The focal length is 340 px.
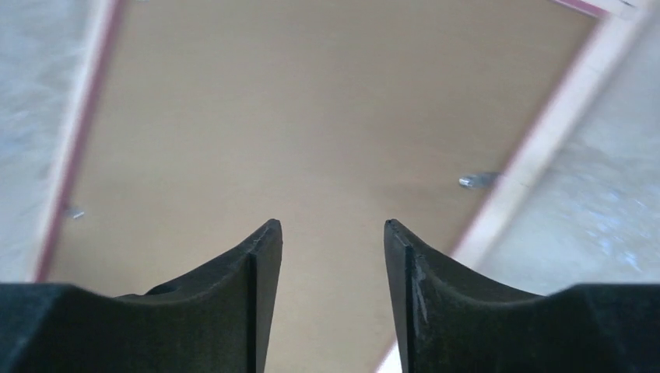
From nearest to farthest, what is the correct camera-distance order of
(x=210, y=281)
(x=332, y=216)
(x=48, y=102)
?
(x=210, y=281) < (x=332, y=216) < (x=48, y=102)

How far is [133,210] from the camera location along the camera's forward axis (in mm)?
300

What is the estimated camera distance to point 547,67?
0.653 ft

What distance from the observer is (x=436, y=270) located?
0.089 metres

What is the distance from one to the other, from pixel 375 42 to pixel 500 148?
10.6 cm

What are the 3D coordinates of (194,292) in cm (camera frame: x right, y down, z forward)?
(-3.0, 2.1, 7.1)

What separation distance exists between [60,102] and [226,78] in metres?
0.177

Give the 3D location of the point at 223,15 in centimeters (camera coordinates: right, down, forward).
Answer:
(-8.4, -13.2, 25.1)

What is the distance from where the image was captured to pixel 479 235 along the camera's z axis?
22.3cm

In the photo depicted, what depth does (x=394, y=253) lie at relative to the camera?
4.68 inches

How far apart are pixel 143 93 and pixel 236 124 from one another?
0.302 feet

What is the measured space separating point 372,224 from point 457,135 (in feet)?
0.271

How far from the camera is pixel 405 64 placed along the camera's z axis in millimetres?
221

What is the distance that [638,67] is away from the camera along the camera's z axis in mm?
187

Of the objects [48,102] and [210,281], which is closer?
[210,281]

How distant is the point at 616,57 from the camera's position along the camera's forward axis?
189 mm

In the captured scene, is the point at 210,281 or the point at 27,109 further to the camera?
the point at 27,109
